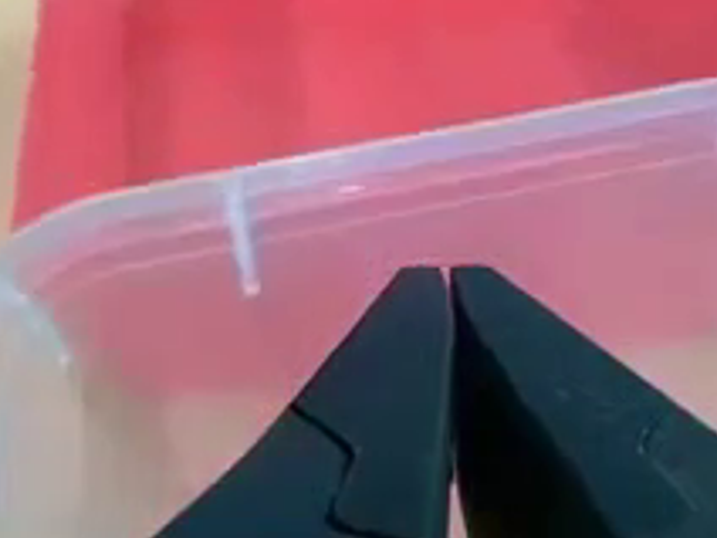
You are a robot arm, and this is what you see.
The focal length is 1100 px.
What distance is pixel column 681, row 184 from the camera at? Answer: roughly 185 mm
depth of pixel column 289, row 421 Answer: roughly 75 mm
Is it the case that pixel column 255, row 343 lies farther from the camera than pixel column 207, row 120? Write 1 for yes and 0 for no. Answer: 0
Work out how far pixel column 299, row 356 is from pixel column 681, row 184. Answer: roughly 72 mm
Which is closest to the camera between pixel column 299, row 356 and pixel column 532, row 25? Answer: pixel column 299, row 356
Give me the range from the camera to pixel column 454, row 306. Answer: roughly 97 mm
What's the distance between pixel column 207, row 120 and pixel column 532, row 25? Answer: roughly 119 mm
